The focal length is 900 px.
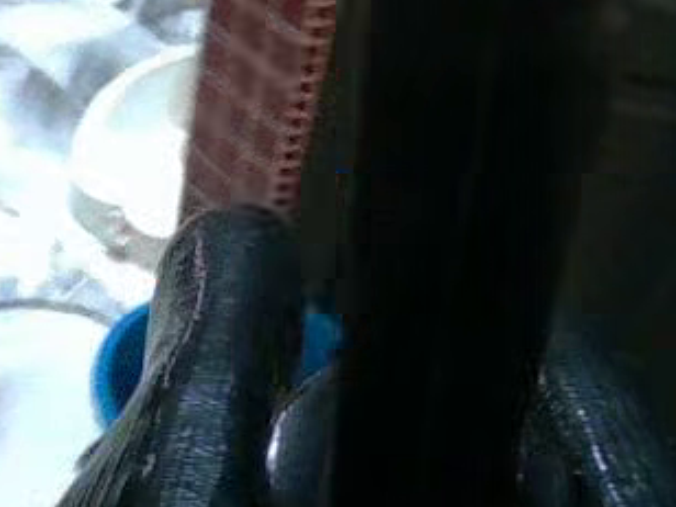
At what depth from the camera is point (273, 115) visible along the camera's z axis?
35.04 inches

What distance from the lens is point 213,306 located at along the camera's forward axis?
7.7cm

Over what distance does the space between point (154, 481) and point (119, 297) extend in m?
1.197

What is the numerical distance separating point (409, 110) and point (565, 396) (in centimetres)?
3.0

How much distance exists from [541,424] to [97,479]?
3.2cm

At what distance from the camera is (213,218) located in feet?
0.323

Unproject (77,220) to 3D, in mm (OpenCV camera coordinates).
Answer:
(-390, -49, 1328)

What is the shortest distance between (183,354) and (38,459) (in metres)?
0.997

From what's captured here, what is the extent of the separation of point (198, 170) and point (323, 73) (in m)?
0.244

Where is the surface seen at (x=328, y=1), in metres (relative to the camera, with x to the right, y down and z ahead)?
(-0.009, -0.224, 0.798)

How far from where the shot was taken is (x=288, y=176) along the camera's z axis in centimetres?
90.6

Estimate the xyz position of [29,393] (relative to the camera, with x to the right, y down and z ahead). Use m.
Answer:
(-0.370, 0.169, 1.056)

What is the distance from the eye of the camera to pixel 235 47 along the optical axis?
0.908m

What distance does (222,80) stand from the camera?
94.0 cm

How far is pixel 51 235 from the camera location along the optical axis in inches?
50.72

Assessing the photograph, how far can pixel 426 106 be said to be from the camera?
0.161 ft

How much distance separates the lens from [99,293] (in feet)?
4.001
